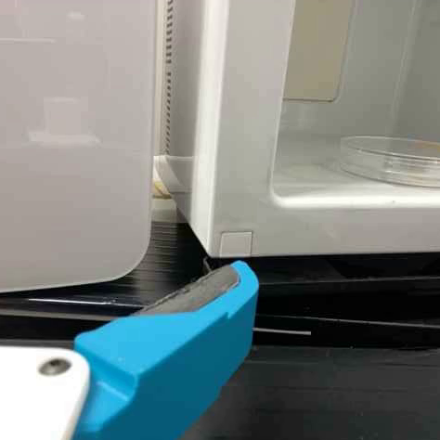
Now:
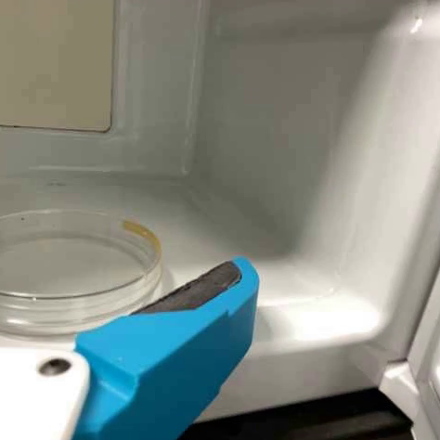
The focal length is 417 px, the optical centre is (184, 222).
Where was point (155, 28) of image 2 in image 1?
[383, 37]
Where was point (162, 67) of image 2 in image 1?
[385, 66]
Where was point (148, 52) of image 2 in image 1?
[376, 55]
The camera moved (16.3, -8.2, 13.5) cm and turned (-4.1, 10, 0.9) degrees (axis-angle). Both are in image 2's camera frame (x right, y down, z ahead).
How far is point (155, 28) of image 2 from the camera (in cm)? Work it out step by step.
Same point in image 1: (383, 37)
Lens distortion: small
With the camera's turn undone = (383, 37) rotated by (4.1, -10, -0.9) degrees = (302, 11)
Shift in x = 302 - 155 = 147 px
Pixels from centre = 302 - 184 = 118 px
Depth = (focal length * move right - pixels from centre * move ahead) / shift = (417 * 16.3 - 118 * 13.5) / 147 = (6797.1 - 1593) / 147 = 5204.1 / 147 = 35.4 cm
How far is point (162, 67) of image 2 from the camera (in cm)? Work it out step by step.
Same point in image 1: (385, 66)
Lens distortion: small
With the camera's turn undone = (385, 66) rotated by (4.1, -10, -0.9) degrees = (303, 40)
Shift in x = 303 - 162 = 141 px
Pixels from centre = 303 - 184 = 119 px
Depth = (focal length * move right - pixels from centre * move ahead) / shift = (417 * 16.3 - 119 * 13.5) / 141 = (6797.1 - 1606.5) / 141 = 5190.6 / 141 = 36.8 cm
